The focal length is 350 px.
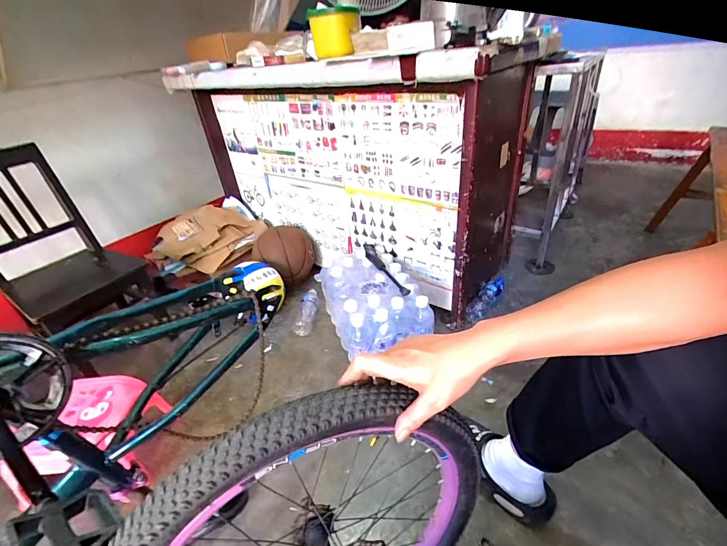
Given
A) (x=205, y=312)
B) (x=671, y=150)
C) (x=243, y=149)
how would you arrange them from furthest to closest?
(x=671, y=150) → (x=243, y=149) → (x=205, y=312)

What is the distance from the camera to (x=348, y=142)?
3.445 ft

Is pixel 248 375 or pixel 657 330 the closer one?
pixel 657 330

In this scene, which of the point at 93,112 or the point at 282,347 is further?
the point at 93,112

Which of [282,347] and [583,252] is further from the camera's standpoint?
[583,252]

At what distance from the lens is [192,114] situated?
1315 millimetres

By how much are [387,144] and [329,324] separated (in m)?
0.621

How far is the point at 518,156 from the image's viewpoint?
1113 millimetres

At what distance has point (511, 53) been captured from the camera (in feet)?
2.236

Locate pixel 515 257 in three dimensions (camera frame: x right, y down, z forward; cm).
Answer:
(64.8, -6.6, 147.4)

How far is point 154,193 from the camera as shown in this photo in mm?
1483

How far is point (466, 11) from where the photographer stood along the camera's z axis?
28.67 inches

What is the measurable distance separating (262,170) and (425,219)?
0.704 metres

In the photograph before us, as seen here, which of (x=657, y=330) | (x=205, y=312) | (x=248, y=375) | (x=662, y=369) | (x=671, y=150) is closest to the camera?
(x=657, y=330)

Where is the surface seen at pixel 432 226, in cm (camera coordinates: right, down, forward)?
(20.5, -13.6, 102.7)

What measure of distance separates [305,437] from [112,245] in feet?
4.640

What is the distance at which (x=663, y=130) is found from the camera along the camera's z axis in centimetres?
207.3

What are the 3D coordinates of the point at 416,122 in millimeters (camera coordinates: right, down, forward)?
(136, -384, 885)

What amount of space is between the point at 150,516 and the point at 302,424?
0.482 ft

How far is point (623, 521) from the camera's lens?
64.6cm

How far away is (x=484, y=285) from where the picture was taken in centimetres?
124.7

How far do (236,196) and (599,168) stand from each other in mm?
2051

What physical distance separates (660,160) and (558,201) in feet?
4.046
